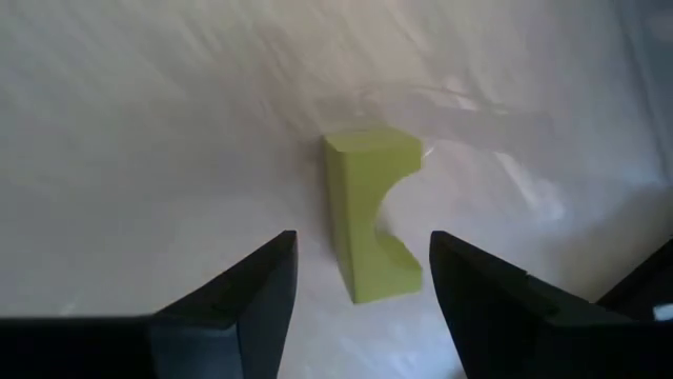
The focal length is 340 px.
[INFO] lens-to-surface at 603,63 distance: 6 inches
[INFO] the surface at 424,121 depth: 6 inches
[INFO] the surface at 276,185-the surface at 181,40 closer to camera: the surface at 181,40
